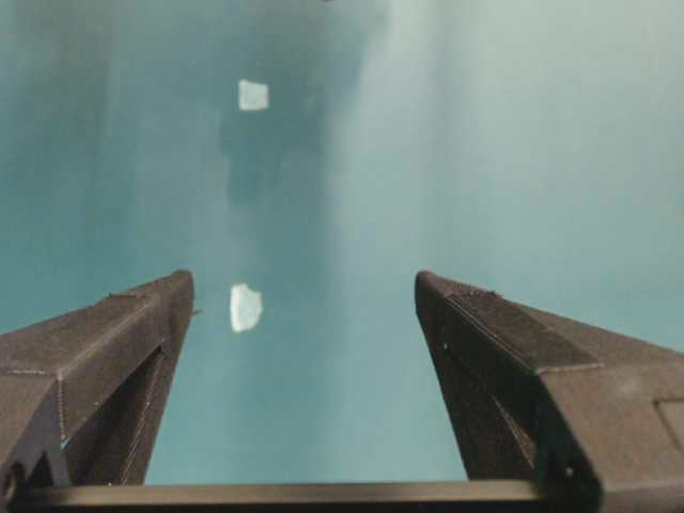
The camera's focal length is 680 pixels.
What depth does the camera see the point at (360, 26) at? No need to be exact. Depth: 12 inches.
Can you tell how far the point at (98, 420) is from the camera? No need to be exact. 5 inches, roughly.
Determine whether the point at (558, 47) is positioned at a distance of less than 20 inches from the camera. yep
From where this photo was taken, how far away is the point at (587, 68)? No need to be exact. Maybe 12 inches.
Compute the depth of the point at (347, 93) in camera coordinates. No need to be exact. Roughly 12 inches.
